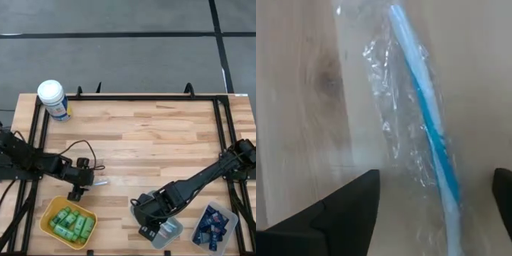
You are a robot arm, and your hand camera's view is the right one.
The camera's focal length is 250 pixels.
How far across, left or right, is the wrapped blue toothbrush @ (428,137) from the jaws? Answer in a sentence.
The lateral shift required before the jaws line up with the wrapped blue toothbrush @ (428,137) is 0.6 cm to the left.
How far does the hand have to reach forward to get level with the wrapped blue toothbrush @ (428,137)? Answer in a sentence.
The fingertips would come level with the wrapped blue toothbrush @ (428,137) after a forward move of 0.5 cm.
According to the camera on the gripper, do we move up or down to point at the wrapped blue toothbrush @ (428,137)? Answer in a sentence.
To point right at the wrapped blue toothbrush @ (428,137), the image-frame shift for the gripper is up.
